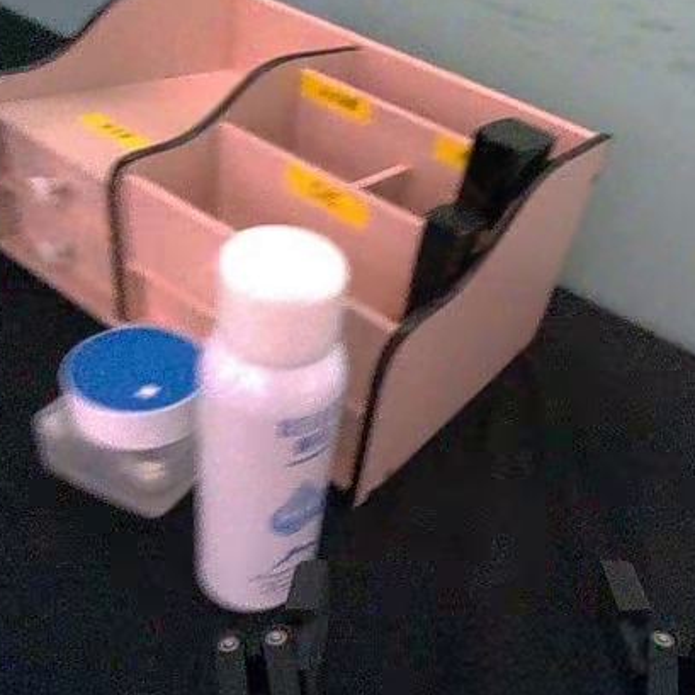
Judging by the image, how wide do you think the white bottle is?
(A) 2.4 centimeters
(B) 4.2 centimeters
(B) 4.2 centimeters
How far away from the viewer does the blue lid sit?
(A) 42.4 centimeters
(B) 26.3 centimeters
(B) 26.3 centimeters
Tell me the distance between the camera and the white bottle.
(A) 18.4 centimeters
(B) 79.0 centimeters
(C) 38.1 centimeters
(D) 163.9 centimeters
(A) 18.4 centimeters
